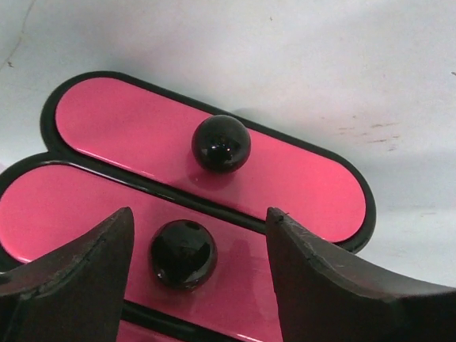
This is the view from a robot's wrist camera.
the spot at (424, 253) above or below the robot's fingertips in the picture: Below.
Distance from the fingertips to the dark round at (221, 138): 38 millimetres.
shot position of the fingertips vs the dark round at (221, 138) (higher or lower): Lower.
